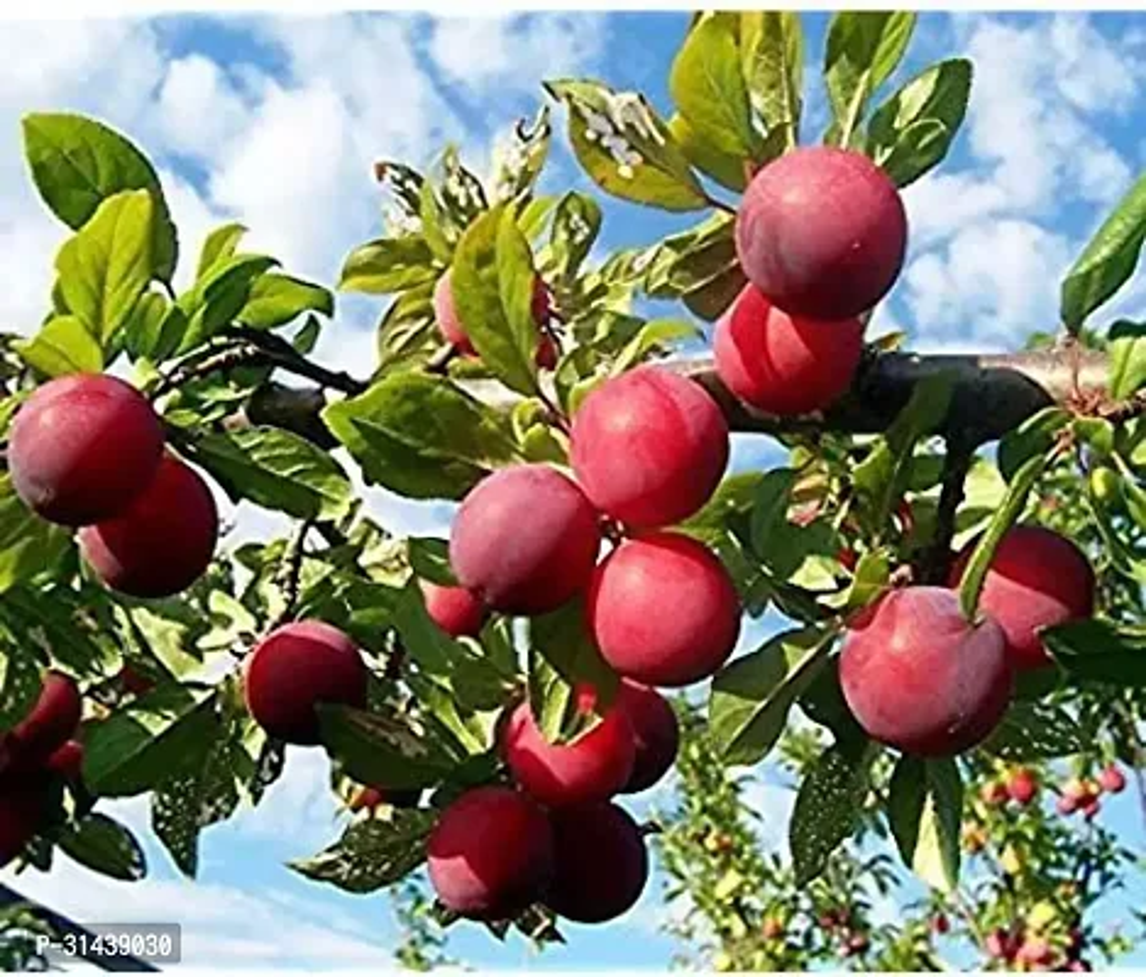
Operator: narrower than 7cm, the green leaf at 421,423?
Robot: yes
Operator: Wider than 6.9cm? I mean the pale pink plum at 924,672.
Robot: no
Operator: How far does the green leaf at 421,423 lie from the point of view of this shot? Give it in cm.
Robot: 75.5
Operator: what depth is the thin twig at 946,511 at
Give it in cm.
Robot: 75.8
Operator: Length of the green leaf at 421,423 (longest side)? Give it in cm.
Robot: 5.0
